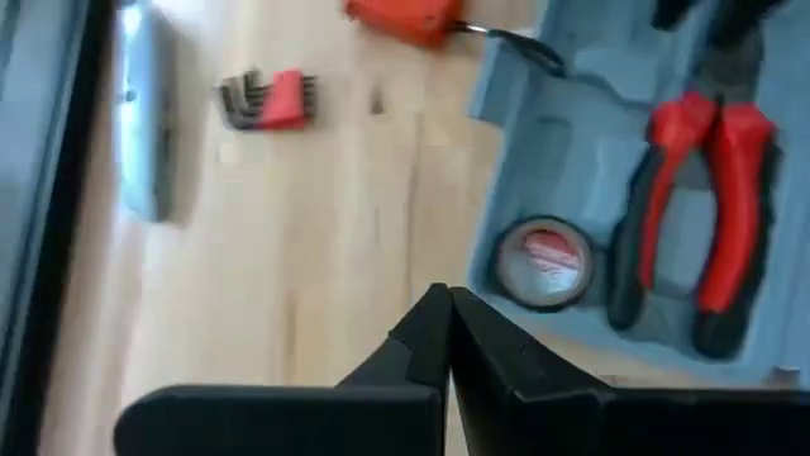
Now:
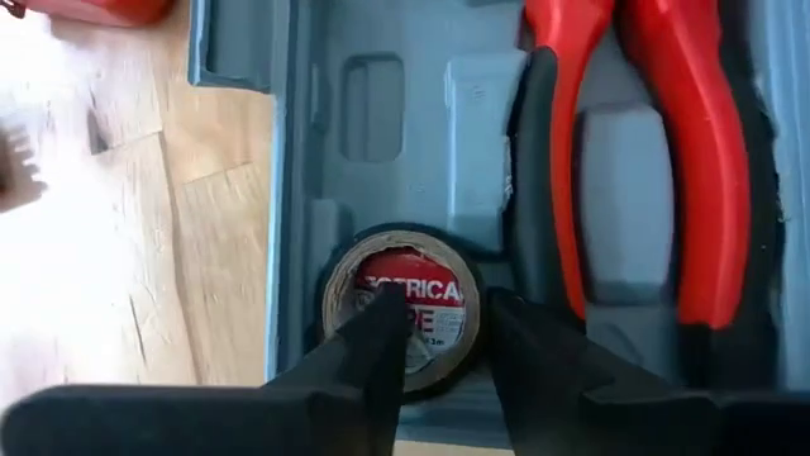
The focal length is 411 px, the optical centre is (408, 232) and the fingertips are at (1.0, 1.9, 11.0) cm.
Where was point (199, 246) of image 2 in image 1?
[428, 187]
